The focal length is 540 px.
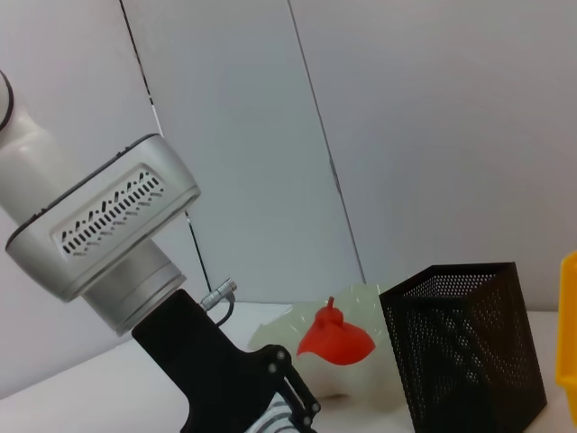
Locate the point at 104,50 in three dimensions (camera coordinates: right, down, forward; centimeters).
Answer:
(-33.2, -29.1, 96.2)

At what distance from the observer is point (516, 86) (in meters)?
0.53

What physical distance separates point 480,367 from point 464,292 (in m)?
0.08

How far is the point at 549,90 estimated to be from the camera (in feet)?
1.69

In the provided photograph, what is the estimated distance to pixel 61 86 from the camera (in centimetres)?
91.4

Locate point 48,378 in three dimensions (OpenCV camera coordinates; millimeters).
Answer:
(-388, 253, 869)

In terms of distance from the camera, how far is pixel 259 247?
0.91 m

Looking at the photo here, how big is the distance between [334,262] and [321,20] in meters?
0.33

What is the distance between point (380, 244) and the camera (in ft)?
2.34

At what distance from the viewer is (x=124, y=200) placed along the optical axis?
30.6cm

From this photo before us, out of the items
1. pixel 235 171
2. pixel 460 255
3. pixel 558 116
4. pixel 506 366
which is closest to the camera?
pixel 506 366

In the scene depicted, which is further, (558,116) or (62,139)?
(62,139)

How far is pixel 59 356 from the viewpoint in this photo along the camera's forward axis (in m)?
0.88

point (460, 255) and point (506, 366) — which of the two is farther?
point (460, 255)

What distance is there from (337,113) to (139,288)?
17.26 inches

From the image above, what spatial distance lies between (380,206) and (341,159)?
0.273ft

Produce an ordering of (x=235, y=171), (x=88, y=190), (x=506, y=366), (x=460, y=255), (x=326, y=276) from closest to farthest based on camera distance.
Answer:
(x=88, y=190), (x=506, y=366), (x=460, y=255), (x=326, y=276), (x=235, y=171)

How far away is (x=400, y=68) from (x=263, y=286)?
0.46 m

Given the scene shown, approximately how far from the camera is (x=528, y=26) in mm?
511

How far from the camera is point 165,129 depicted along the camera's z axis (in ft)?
3.31

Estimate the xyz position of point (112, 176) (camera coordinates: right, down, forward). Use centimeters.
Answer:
(-10.2, -2.3, 30.6)

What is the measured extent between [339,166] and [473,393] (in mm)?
413
